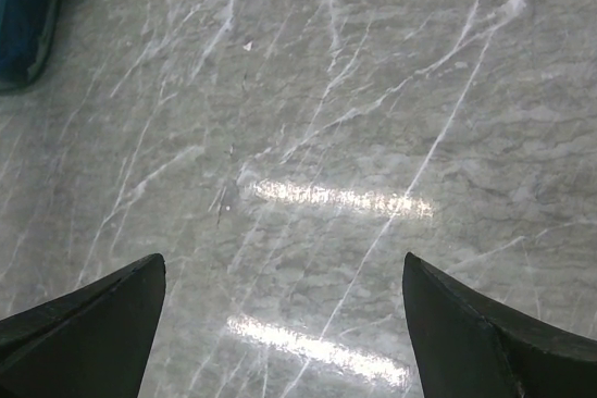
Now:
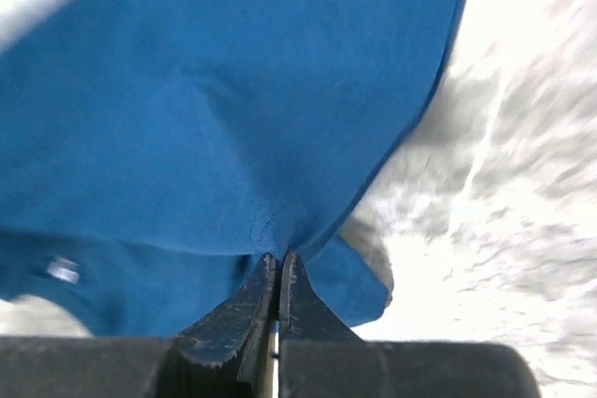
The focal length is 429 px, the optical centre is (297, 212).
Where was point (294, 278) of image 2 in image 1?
on the gripper
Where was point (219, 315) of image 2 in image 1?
on the gripper
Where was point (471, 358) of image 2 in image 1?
on the gripper
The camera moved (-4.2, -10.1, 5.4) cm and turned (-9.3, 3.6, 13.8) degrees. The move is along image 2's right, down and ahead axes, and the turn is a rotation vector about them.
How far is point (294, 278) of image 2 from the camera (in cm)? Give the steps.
In image 1: it moves with the camera, so can't triangulate
Estimated depth ~ 11.8 cm
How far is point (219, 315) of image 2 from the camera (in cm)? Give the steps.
In image 1: it moves with the camera, so can't triangulate
Estimated depth ~ 9.2 cm
